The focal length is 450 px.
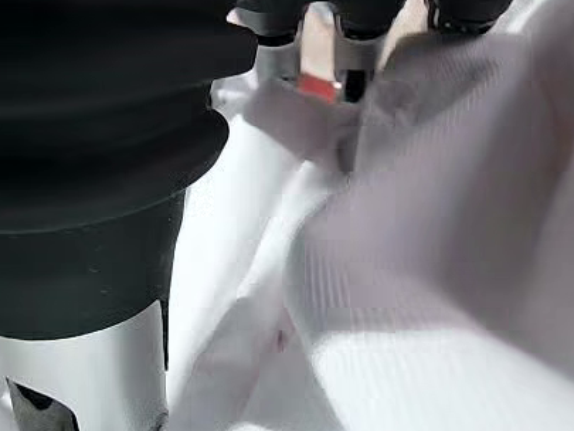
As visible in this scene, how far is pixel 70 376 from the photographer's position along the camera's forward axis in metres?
0.068

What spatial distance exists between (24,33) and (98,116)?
0.011 m

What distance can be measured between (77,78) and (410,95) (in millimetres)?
79

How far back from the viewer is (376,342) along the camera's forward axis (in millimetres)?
72

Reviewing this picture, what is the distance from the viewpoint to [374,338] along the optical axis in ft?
0.237

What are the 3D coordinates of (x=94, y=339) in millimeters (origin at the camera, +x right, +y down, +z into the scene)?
(-29, 19, 67)

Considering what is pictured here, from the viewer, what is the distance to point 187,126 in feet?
0.205

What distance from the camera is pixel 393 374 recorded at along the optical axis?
6.9cm

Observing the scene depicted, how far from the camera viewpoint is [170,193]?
61 mm

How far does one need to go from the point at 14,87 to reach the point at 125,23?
13 millimetres

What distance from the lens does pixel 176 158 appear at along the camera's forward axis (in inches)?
2.37

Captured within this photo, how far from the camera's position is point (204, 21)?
5.8 centimetres

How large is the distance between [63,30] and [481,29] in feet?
0.314

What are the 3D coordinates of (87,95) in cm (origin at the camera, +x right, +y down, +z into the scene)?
(-2.1, -1.3, 4.9)

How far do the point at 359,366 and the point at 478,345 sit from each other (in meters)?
0.020

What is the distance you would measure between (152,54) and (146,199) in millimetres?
17

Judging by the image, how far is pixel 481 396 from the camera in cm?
6.6

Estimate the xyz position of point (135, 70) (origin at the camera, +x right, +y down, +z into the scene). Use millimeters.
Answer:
(-17, -16, 51)
